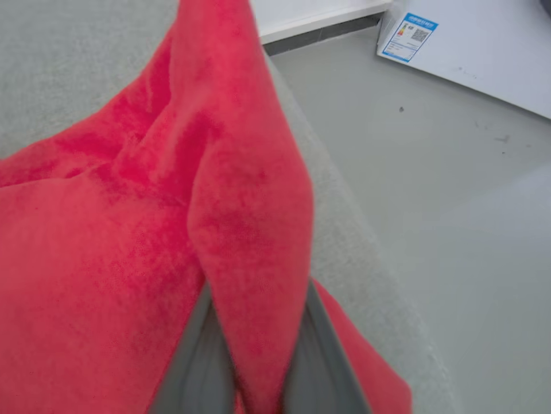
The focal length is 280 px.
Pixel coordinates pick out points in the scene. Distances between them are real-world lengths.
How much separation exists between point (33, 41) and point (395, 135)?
1.834 feet

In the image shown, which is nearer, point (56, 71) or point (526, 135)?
point (56, 71)

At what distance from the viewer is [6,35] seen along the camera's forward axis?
169 millimetres

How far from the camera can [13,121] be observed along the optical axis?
149 millimetres

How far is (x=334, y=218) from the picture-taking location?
17.8 centimetres

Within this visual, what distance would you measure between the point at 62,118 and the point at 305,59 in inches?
22.06

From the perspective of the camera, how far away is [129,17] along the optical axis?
0.642ft

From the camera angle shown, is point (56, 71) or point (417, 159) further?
point (417, 159)

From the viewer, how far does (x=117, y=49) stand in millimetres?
182

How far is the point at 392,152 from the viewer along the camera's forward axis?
21.64 inches

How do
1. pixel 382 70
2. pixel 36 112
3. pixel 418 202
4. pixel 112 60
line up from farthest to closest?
pixel 382 70, pixel 418 202, pixel 112 60, pixel 36 112

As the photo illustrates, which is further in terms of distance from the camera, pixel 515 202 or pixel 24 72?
pixel 515 202

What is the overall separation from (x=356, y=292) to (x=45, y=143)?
192 mm

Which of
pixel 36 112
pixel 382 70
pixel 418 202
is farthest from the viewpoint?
pixel 382 70

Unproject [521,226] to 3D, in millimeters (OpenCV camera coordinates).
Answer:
(463, 36, 545)

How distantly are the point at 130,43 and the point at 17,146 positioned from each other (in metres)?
0.10

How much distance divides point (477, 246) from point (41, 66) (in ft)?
2.10

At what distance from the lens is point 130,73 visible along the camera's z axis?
177 millimetres

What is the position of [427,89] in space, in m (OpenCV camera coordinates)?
(0.322, -0.251, 0.609)

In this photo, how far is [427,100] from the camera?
60.0 cm

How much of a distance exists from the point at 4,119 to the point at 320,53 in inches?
23.91

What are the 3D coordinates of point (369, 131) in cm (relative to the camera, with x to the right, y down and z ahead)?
(18.3, -14.8, 55.8)

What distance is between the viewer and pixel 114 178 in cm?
13.7
